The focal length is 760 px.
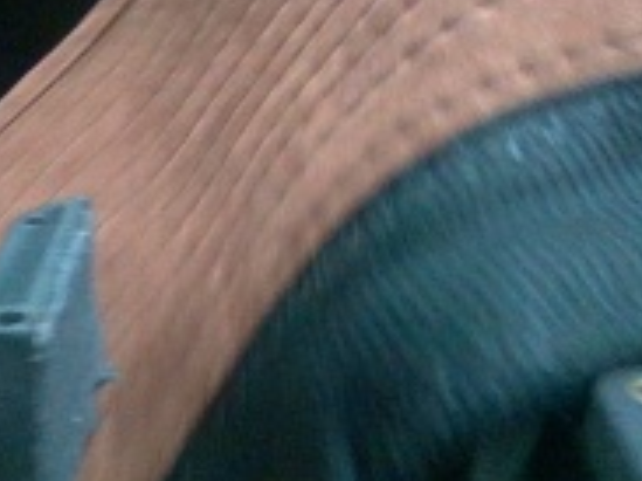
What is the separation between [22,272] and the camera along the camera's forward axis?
83 mm

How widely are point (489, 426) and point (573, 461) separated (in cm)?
1.0

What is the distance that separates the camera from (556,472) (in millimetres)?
89

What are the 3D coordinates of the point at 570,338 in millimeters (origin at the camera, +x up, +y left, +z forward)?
(-10, -26, 88)

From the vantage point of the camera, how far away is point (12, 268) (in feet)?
0.276

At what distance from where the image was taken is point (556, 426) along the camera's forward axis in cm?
8.8

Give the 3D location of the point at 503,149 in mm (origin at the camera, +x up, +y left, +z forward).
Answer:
(14, -27, 124)

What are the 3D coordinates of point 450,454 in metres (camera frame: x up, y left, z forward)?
(-0.023, -0.013, 0.085)

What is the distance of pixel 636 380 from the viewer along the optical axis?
3.26 inches

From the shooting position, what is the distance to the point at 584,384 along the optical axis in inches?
3.39

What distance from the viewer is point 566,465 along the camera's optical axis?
8.8cm

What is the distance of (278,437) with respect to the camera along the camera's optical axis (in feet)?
0.357

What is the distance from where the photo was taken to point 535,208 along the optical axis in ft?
0.315
